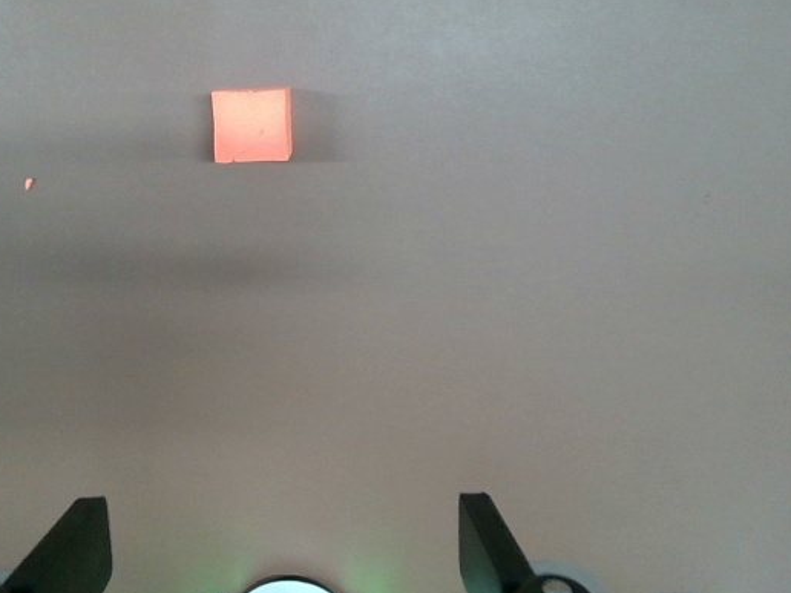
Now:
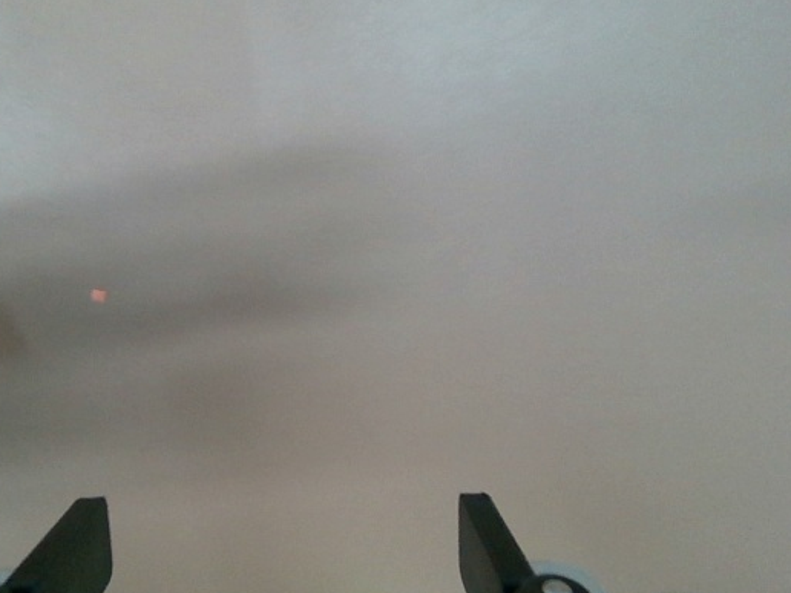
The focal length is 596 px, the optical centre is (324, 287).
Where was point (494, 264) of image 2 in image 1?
[405, 218]
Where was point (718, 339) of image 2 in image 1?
[584, 319]
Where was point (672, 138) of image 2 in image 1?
[574, 133]
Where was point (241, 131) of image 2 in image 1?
[196, 50]
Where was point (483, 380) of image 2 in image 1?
[379, 324]
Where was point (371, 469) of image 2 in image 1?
[266, 391]
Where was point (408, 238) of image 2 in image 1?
[333, 180]
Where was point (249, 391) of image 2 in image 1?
[163, 300]
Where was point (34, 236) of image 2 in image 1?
out of view
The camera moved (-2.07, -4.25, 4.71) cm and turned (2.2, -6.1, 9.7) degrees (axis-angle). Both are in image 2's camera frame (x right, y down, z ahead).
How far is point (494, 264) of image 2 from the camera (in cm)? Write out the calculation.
In image 1: (405, 218)
Lens distortion: small
With the camera's turn undone = (405, 218) rotated by (-2.2, 6.1, -9.7) degrees = (459, 222)
Disparity in y = 222 − 264 = -42 px
Pixels from centre = 222 − 287 = -65 px
Depth = (focal length × move down − pixels from centre × move ahead) ÷ disparity = (596 × (-4.25) − (-65) × 4.71) ÷ (-42) = (-2533 − (-306.15)) ÷ (-42) = -2226.85 ÷ (-42) = 53.0 cm
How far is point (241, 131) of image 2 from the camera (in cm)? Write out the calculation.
In image 1: (196, 50)
Lens distortion: small
With the camera's turn undone = (196, 50) rotated by (-2.2, 6.1, -9.7) degrees = (227, 99)
Disparity in y = 99 − 131 = -32 px
Pixels from centre = 99 − 287 = -188 px
Depth = (focal length × move down − pixels from centre × move ahead) ÷ disparity = (596 × (-4.25) − (-188) × 4.71) ÷ (-32) = (-2533 − (-885.48)) ÷ (-32) = -1647.52 ÷ (-32) = 51.5 cm
